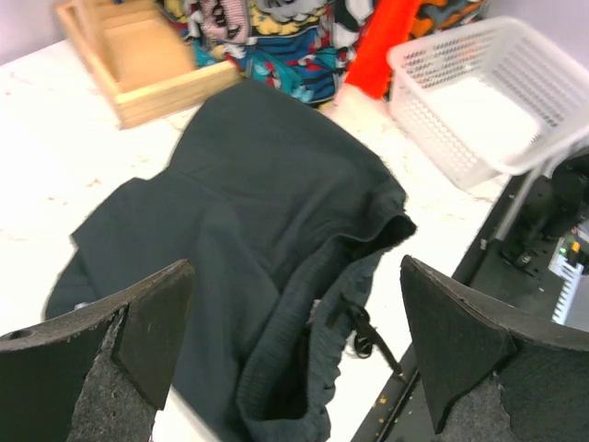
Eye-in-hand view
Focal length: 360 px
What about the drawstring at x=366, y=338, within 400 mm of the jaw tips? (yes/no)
Yes.
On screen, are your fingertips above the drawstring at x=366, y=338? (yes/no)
Yes.
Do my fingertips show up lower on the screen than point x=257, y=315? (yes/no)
No.
